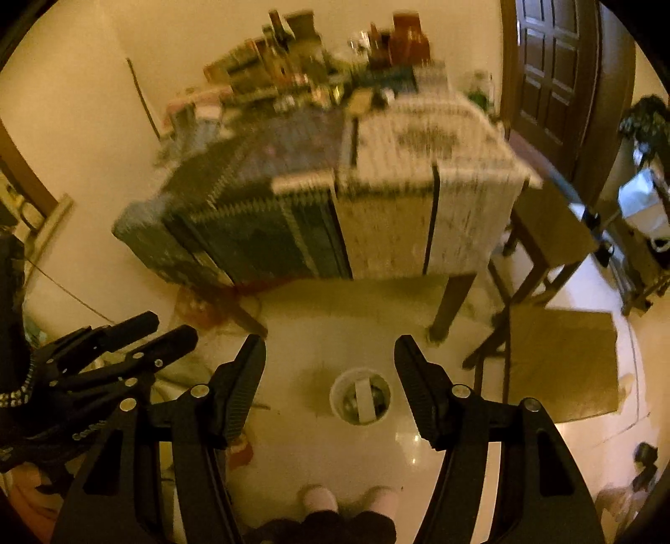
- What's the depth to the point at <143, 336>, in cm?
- 16.4 centimeters
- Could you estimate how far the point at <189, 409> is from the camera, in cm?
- 6.5 centimeters
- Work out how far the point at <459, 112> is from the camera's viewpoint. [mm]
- 351 millimeters
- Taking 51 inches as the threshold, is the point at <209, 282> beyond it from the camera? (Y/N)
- N
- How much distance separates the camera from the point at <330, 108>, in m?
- 0.443 meters
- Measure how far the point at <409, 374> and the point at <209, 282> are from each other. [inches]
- 21.1 inches
